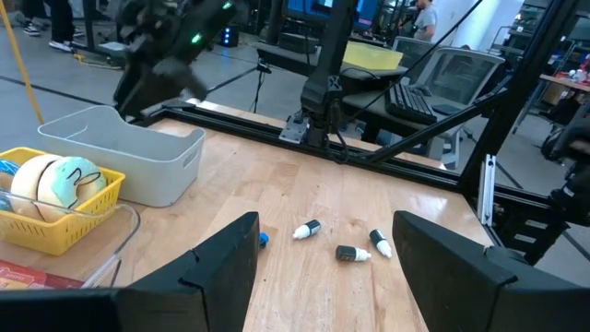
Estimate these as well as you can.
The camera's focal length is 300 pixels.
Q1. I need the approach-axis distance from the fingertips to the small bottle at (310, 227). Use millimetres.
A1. Close to 293 mm.

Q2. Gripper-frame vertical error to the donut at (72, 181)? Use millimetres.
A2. The up/down offset of the donut at (72, 181) from the tool axis, in the gripper's own frame, is 70 mm down.

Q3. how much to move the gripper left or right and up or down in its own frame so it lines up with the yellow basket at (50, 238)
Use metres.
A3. It's 0.272 m left and 0.120 m down in the gripper's frame.

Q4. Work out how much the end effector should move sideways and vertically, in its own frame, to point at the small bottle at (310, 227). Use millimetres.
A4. The sideways and vertical offset from the gripper's axis to the small bottle at (310, 227) is 8 mm right and 178 mm down.

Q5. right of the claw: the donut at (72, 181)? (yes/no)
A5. No

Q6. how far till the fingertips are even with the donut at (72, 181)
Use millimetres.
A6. 207 mm ahead.

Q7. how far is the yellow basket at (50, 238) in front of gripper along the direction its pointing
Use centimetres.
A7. 17.0 cm more.

